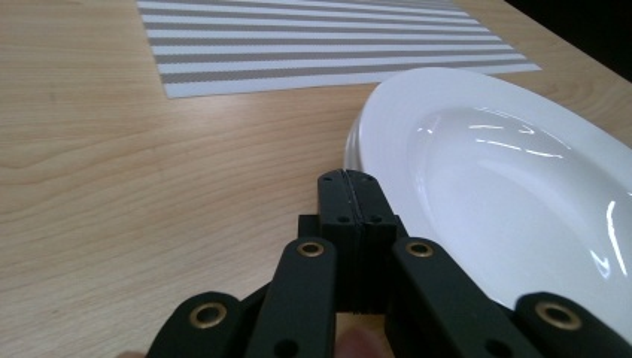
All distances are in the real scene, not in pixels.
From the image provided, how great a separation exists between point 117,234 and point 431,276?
135 mm

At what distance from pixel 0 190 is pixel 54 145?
0.100 feet

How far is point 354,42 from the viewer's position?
32.0 centimetres

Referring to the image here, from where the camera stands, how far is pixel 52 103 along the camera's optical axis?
0.578 ft

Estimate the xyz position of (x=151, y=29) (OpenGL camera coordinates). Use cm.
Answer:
(-12.5, 11.4, -24.3)

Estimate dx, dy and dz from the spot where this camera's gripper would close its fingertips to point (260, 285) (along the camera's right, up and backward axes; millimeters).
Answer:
(-35, -40, -31)

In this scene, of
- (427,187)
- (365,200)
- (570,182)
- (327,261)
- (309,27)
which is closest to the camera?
(327,261)

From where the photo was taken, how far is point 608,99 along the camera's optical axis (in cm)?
42.2

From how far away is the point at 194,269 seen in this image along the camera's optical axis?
14.1 cm

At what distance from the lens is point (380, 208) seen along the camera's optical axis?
0.288 ft

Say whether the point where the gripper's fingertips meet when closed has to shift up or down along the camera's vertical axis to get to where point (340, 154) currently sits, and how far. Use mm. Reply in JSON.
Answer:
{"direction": "up", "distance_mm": 24}

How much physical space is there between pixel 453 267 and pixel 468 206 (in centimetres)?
13.5

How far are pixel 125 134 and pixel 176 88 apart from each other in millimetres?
50

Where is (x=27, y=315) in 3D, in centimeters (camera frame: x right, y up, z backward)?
(-10.3, -4.9, -11.5)

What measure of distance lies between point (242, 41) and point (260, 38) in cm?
1.8

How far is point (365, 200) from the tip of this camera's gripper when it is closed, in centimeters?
2.2

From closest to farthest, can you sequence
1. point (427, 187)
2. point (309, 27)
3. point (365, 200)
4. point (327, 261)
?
1. point (327, 261)
2. point (365, 200)
3. point (427, 187)
4. point (309, 27)

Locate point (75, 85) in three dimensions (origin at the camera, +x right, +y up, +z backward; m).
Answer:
(-0.142, 0.055, -0.188)

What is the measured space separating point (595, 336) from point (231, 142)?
0.581ft

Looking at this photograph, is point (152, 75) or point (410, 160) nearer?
point (410, 160)

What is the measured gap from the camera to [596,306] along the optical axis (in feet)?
0.544

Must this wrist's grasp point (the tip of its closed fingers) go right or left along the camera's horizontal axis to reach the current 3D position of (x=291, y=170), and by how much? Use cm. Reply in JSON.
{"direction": "left", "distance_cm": 2.4}

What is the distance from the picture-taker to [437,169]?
0.634 feet

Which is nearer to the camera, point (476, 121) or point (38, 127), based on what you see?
point (38, 127)

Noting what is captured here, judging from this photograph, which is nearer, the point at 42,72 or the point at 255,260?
the point at 255,260

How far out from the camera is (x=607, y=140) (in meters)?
0.216

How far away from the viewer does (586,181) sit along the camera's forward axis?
0.202 meters
